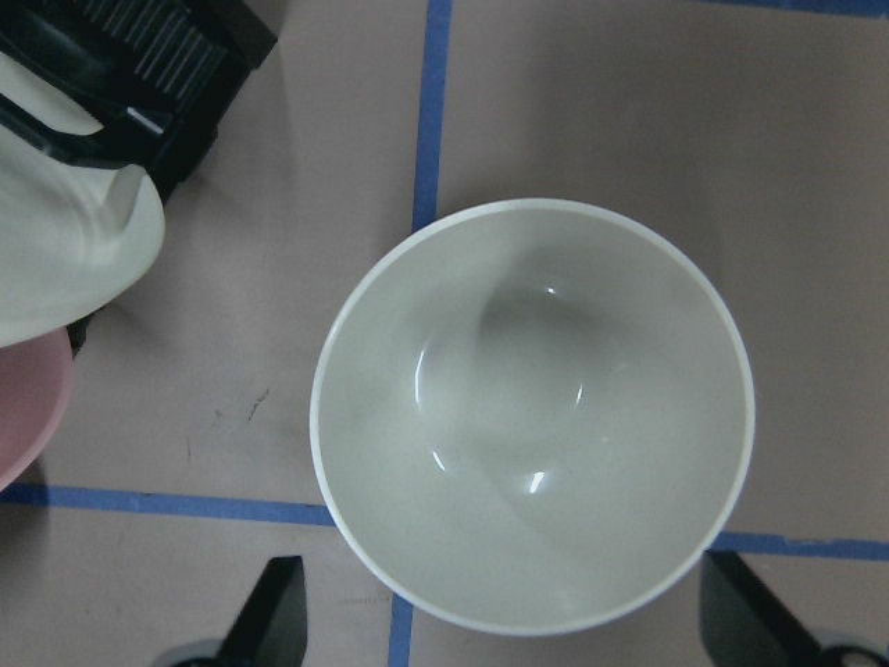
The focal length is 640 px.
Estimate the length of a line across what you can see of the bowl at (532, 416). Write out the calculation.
True size ≈ 14.8 cm
Opposite edges: (516, 633), (547, 201)
Size in the image = √((547 - 516)² + (633 - 201)²) = 433 px
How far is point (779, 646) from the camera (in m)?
0.110
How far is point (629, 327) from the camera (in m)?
0.259
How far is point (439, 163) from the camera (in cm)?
26.2
